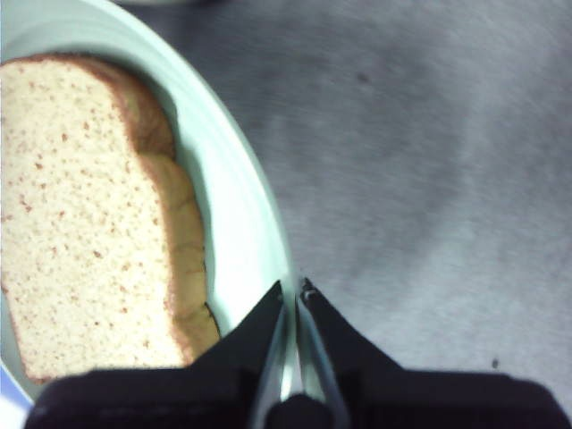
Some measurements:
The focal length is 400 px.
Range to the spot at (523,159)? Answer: 0.200 m.
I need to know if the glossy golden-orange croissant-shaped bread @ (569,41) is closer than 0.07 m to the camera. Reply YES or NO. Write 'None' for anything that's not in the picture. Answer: None
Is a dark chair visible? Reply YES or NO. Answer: NO.
